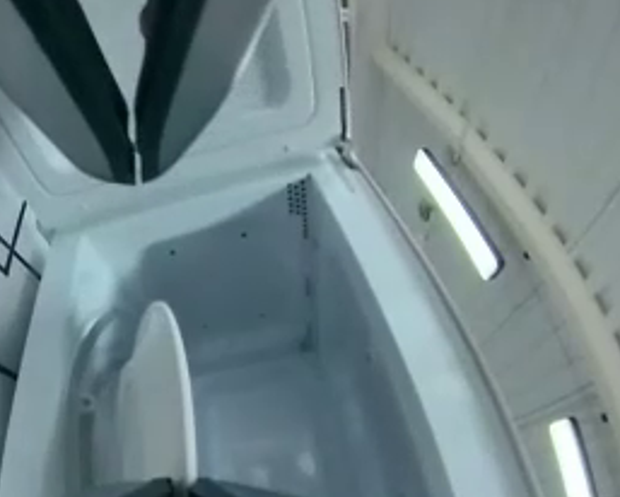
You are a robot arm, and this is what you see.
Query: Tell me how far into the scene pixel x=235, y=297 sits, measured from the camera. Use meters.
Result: I'd say 0.380 meters.
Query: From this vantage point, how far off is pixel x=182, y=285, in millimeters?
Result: Depth: 340 millimeters.
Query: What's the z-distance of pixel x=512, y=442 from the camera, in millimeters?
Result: That's 142 millimeters.
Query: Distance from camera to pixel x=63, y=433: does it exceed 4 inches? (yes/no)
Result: Yes
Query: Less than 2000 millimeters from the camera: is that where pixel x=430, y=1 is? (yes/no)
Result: No
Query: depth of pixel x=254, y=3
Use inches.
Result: I'd estimate 3.8 inches.
